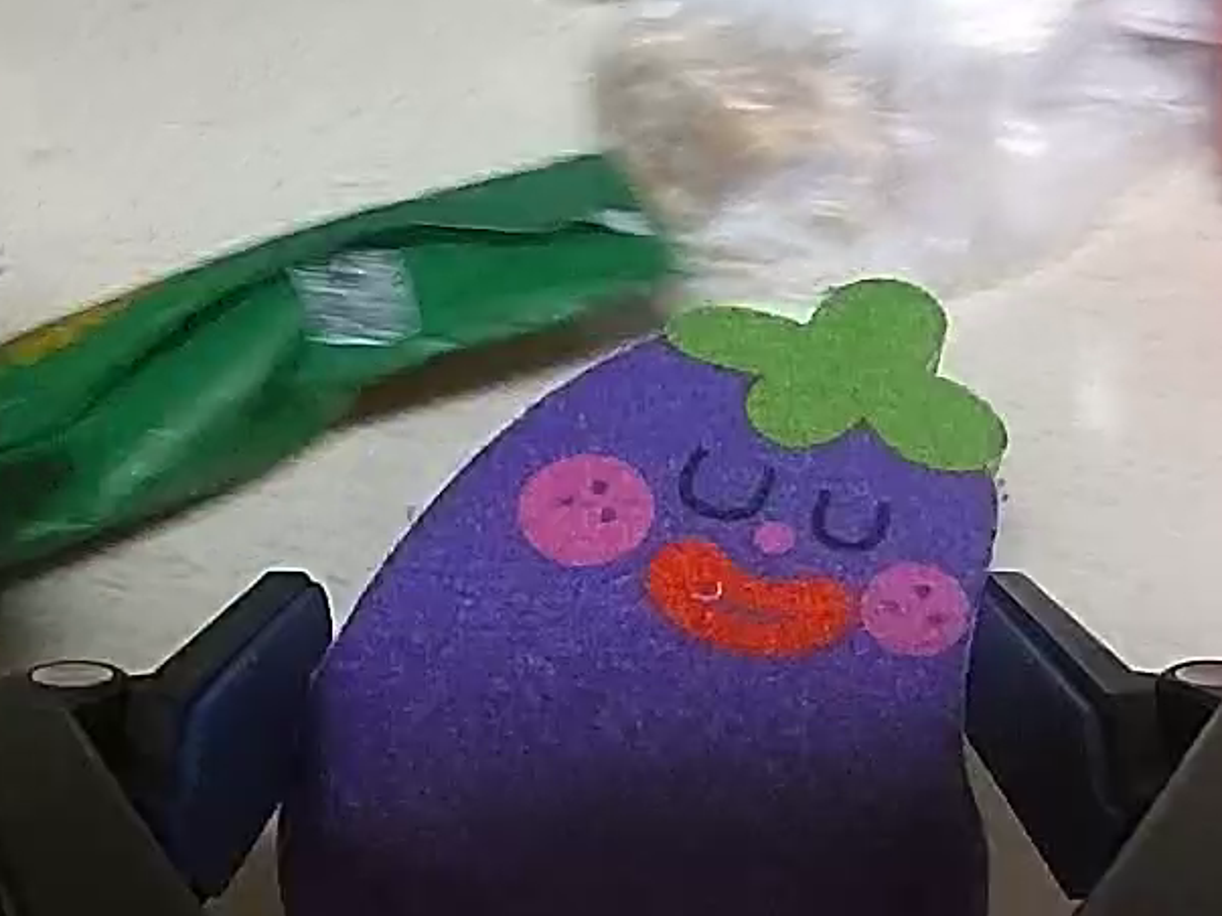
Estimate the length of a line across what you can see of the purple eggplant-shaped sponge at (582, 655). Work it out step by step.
Physical span: about 5.3 cm
Edges: (328, 651), (971, 662)
Span in pixels = sqrt((971 - 328)^2 + (662 - 651)^2) = 643 px
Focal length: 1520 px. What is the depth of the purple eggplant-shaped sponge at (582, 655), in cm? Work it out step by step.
Distance = focal length * physical span / span in pixels = 1520 * 5.3 / 643 = 12.5 cm
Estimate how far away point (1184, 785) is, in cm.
8.0
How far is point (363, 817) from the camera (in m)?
0.115
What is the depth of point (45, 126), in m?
0.345
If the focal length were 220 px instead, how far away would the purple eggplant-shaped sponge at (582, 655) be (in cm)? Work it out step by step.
Distance = focal length * physical span / span in pixels = 220 * 5.3 / 643 = 1.8 cm
